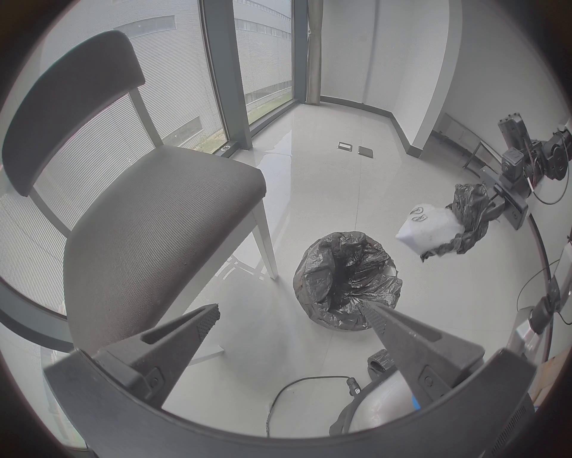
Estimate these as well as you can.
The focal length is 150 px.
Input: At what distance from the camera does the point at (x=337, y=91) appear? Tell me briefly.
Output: 1712 mm or so.
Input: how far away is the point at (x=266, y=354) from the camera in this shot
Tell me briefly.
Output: 416 mm, roughly.
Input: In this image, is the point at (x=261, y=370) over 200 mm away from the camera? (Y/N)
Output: Y
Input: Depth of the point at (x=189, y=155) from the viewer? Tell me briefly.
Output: It's 240 mm away.
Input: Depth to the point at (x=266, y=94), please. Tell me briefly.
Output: The point at (x=266, y=94) sits about 1217 mm away.
